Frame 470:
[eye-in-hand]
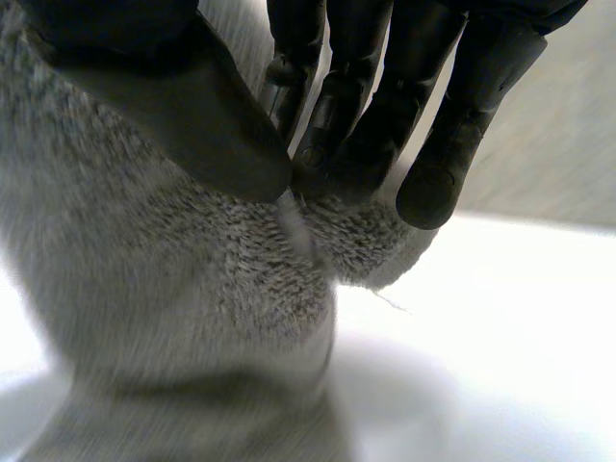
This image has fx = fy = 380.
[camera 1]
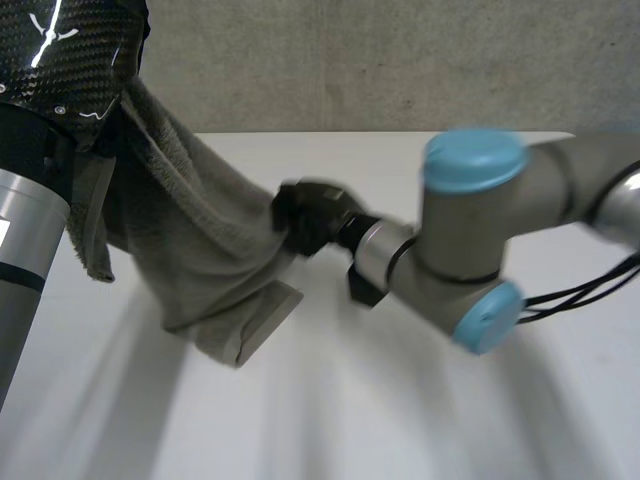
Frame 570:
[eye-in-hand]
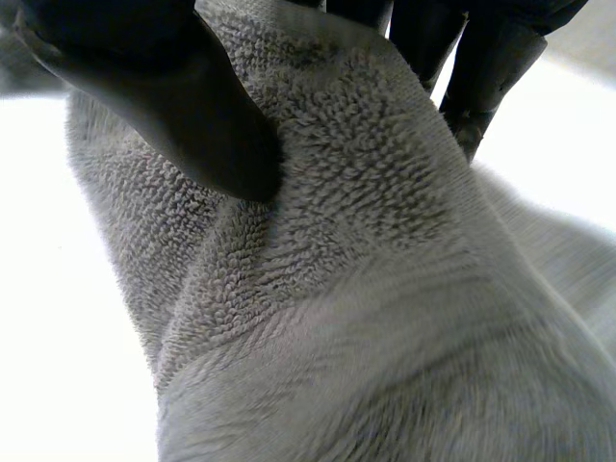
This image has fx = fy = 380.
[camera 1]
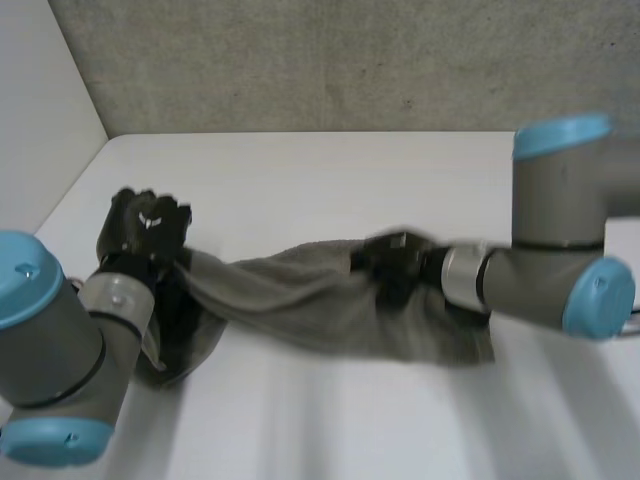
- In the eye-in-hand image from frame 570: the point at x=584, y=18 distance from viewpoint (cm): 54.0
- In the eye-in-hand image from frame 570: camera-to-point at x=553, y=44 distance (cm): 57.9
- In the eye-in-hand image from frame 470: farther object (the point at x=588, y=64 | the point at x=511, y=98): point at x=511, y=98
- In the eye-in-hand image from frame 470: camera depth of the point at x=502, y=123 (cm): 59.6
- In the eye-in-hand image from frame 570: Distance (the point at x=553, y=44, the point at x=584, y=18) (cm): 4.6
